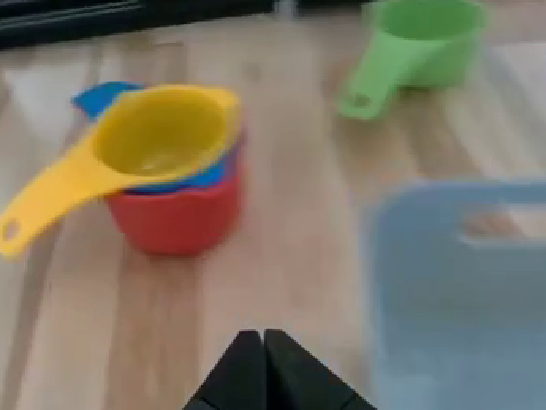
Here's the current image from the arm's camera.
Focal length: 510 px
To make space for a caption beside the yellow cup, away from the yellow handle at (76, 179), should the image be padded on the left or right edge? right
To approach the yellow handle, should a gripper at the image's centre head left or right in the picture? left
Pulling the yellow cup toward the side edge of the photo it's closest to: right or left? left
